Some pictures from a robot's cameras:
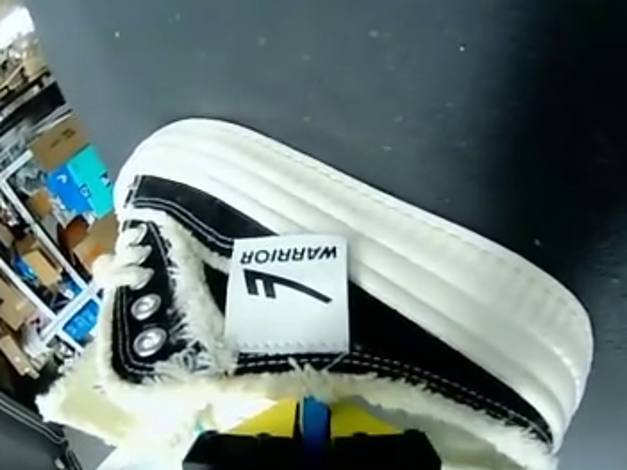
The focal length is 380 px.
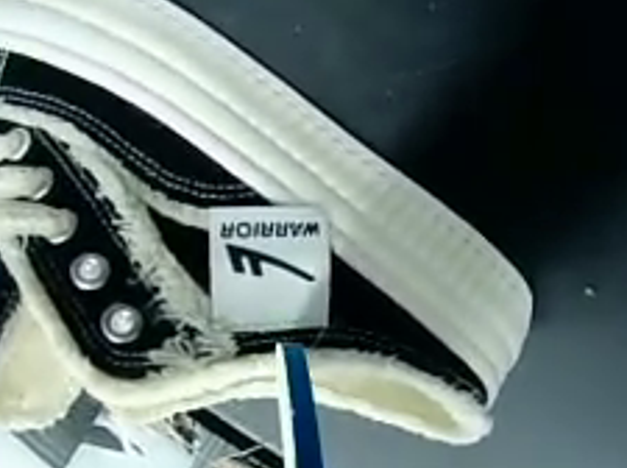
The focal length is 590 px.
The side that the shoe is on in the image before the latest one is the right.
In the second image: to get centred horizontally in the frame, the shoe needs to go right.
